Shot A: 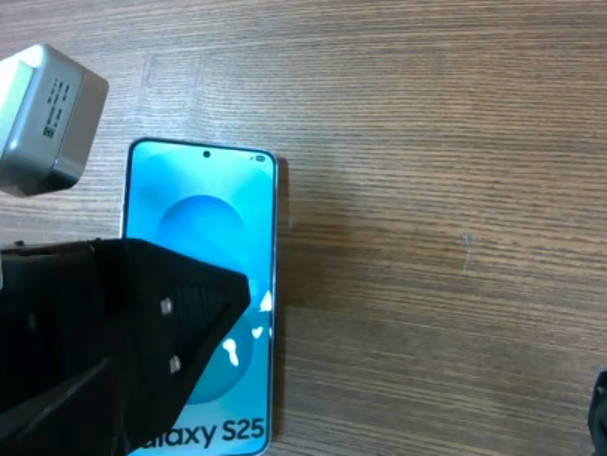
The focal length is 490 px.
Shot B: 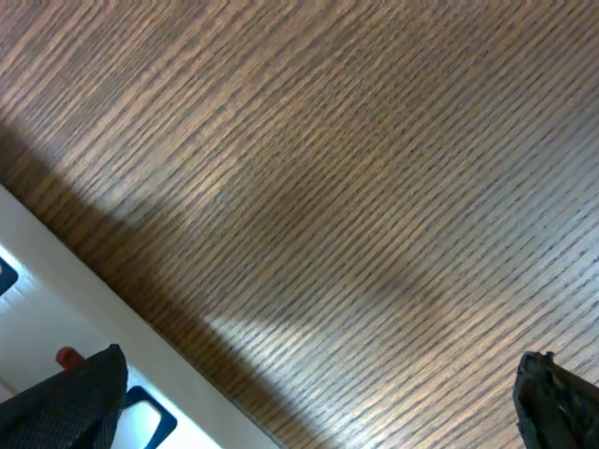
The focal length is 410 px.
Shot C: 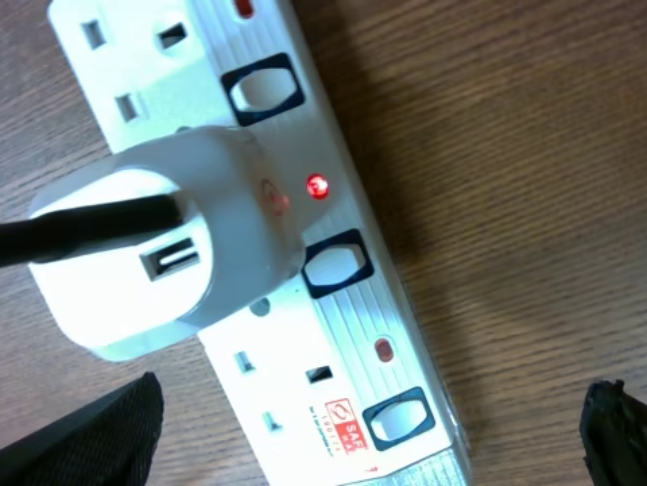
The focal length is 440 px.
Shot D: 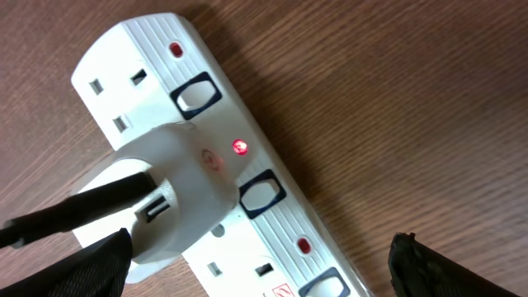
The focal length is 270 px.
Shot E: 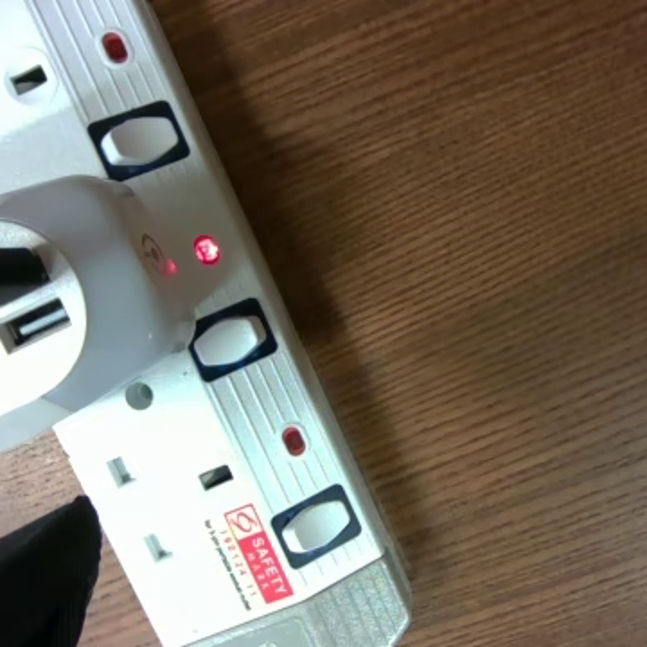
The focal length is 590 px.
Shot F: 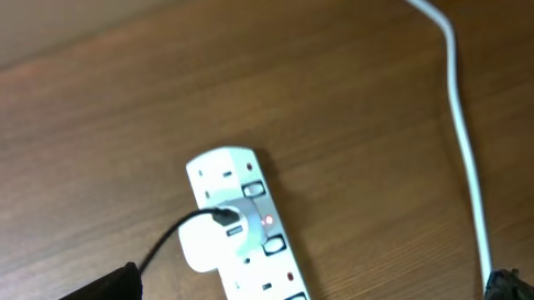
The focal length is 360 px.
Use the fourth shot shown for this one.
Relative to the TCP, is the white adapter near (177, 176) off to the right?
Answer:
no
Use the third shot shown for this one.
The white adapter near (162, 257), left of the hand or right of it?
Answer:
left
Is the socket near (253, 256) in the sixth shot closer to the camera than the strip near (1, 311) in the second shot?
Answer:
no
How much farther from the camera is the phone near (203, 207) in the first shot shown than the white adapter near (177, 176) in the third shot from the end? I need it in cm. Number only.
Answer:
12.9
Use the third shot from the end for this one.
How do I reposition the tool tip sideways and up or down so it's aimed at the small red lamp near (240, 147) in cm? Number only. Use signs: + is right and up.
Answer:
[-1.0, 2.0]
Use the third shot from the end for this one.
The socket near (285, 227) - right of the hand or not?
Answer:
yes
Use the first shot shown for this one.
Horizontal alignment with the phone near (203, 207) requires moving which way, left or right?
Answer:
left
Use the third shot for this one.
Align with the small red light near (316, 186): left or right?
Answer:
left
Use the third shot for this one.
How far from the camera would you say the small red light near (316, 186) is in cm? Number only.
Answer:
12.8
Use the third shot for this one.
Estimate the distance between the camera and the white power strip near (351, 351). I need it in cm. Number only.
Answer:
13.4
